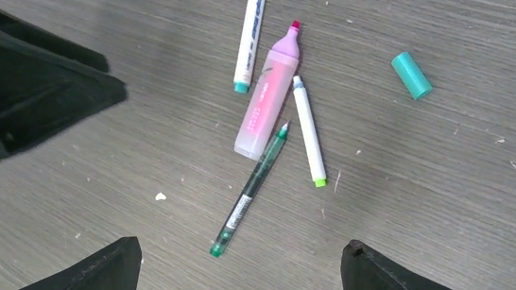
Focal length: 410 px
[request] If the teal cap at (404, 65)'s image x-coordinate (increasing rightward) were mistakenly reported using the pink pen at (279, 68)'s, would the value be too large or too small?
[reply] too small
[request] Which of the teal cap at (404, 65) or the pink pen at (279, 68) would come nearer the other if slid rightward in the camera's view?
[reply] the pink pen
